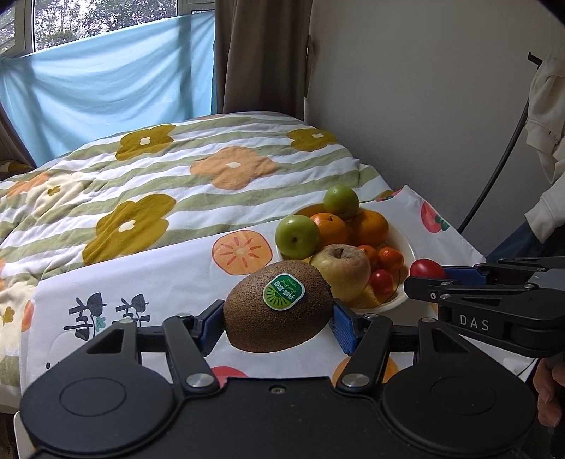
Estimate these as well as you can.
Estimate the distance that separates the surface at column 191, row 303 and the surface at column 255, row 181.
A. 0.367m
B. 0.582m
B. 0.582m
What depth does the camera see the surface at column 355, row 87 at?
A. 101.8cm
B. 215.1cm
A. 101.8cm
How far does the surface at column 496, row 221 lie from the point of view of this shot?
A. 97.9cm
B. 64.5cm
B. 64.5cm
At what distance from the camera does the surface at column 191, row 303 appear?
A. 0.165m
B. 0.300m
B. 0.300m
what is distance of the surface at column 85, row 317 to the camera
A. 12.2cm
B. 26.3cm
B. 26.3cm
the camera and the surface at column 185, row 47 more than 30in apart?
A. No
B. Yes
B. Yes
